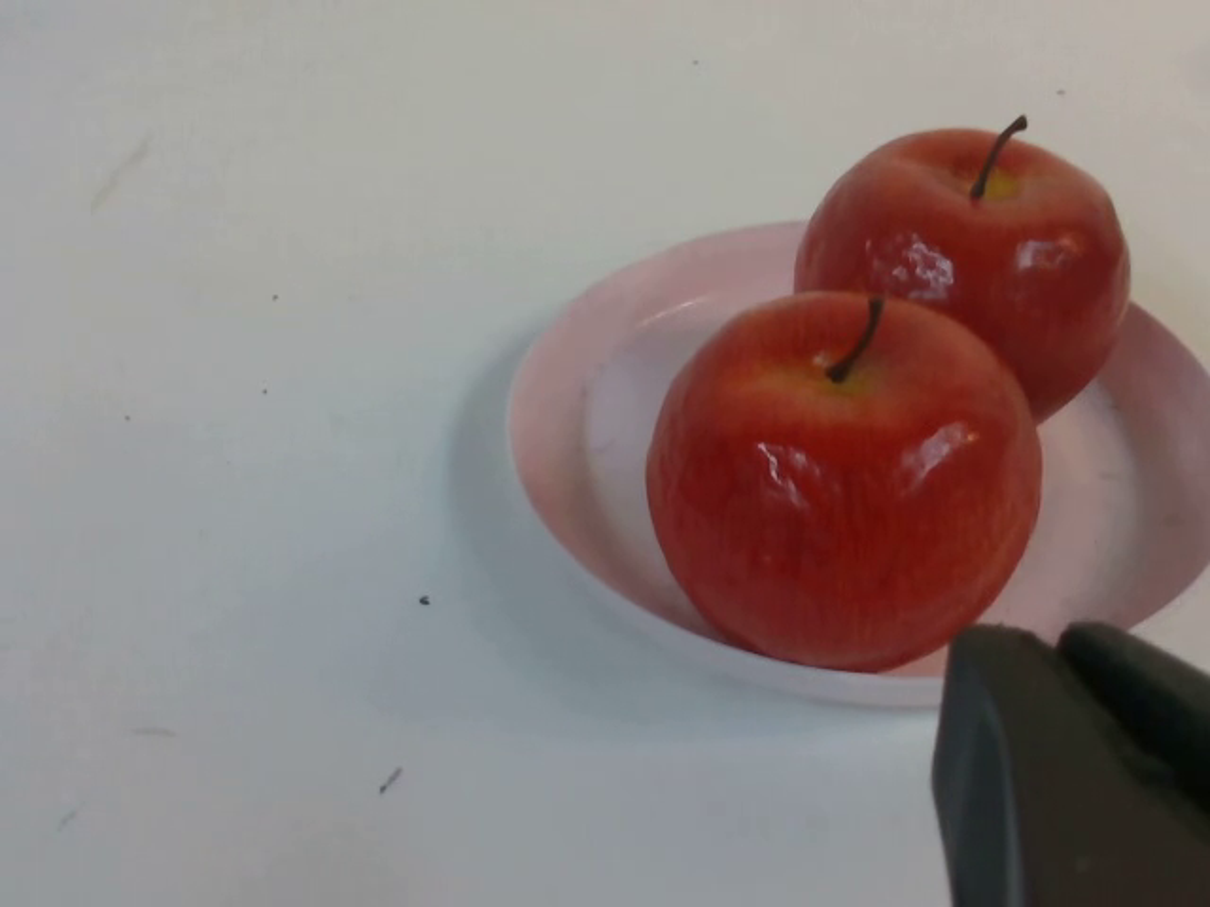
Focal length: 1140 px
**Question:** If one sentence says the apple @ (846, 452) is not left of centre and another says the apple is not right of centre, which sentence is correct, the first or the second?
**Answer:** the first

**Question:** Is the pale pink plate @ (1120, 547) more or less of a hazard to an arm working on the right side of the view than to one on the left?
**Answer:** more

